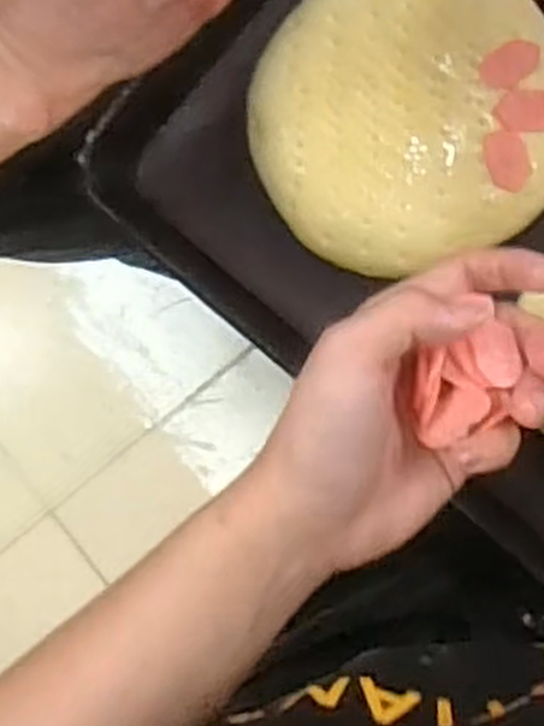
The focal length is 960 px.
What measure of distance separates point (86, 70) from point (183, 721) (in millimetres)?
231

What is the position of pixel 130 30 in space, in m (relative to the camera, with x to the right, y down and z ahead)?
(-0.052, -0.122, 0.348)

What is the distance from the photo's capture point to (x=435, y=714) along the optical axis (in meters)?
0.263

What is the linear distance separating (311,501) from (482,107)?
0.715ft

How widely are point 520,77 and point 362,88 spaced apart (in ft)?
0.245

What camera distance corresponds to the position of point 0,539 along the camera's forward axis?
1.537 m

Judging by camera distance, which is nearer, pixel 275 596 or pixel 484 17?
pixel 275 596

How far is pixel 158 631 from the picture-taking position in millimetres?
323

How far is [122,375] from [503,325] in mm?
1158

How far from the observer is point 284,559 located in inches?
12.80

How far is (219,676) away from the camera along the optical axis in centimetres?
32.9

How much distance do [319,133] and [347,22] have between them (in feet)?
0.178

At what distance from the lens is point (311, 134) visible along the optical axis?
1.486ft

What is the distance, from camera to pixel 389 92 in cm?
44.4

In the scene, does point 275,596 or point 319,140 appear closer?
point 275,596

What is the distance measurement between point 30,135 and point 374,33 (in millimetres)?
172

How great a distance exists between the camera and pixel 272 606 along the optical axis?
33.1 centimetres

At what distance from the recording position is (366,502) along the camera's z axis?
1.068 ft

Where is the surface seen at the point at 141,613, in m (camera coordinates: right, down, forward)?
(-0.041, 0.079, 0.324)

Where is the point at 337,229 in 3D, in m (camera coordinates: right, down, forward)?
(0.032, -0.064, 0.455)
